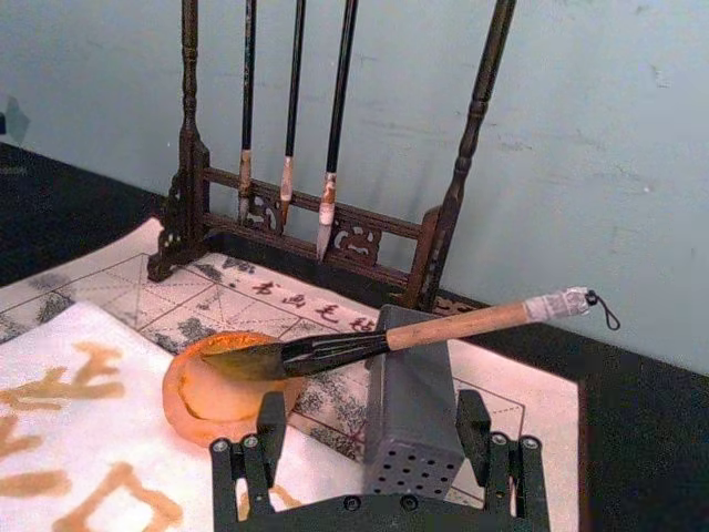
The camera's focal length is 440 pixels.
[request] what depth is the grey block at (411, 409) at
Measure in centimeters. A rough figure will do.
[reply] 23 cm or so.
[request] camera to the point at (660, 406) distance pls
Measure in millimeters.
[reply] 359 mm from the camera.
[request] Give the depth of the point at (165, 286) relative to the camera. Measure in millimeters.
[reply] The point at (165, 286) sits about 420 mm away.
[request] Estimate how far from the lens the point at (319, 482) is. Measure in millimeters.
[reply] 256 mm.
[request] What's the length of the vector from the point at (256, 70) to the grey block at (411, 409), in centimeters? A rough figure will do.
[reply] The distance is about 42 cm.
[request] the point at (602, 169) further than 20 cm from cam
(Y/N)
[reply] Y.
